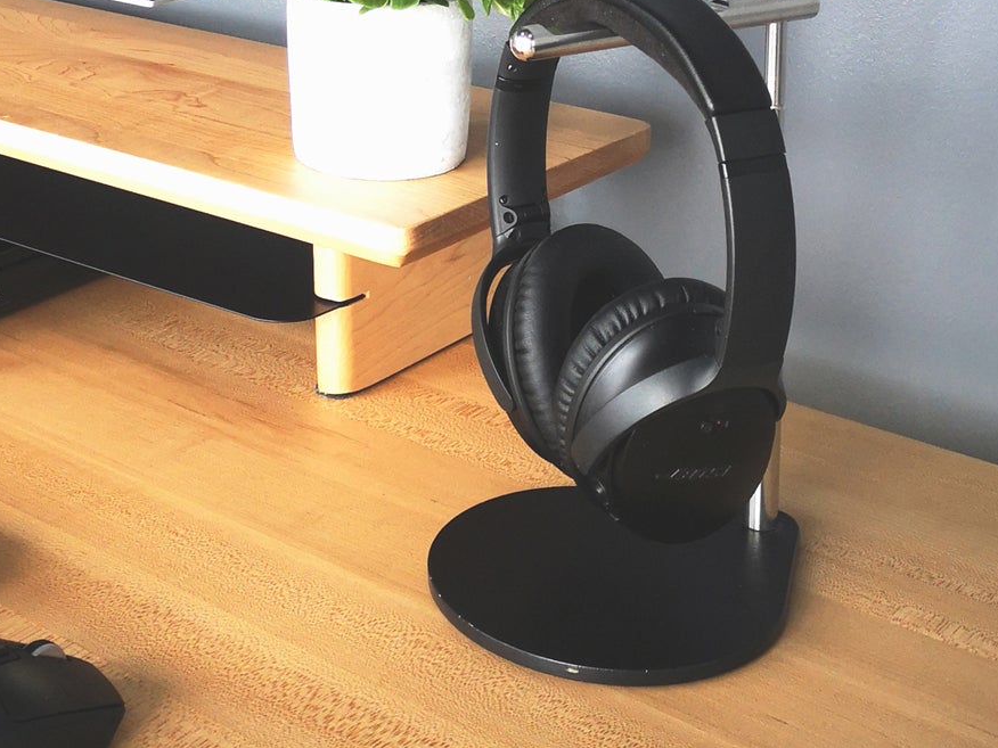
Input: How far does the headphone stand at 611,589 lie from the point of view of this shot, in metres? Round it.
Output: about 0.85 m
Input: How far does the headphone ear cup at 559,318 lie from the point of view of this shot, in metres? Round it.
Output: about 0.82 m
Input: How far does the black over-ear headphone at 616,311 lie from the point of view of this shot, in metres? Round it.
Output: about 0.79 m
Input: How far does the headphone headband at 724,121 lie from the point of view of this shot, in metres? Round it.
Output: about 0.75 m
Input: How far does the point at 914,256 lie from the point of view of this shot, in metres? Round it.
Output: about 1.00 m
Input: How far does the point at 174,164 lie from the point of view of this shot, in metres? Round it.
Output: about 0.97 m
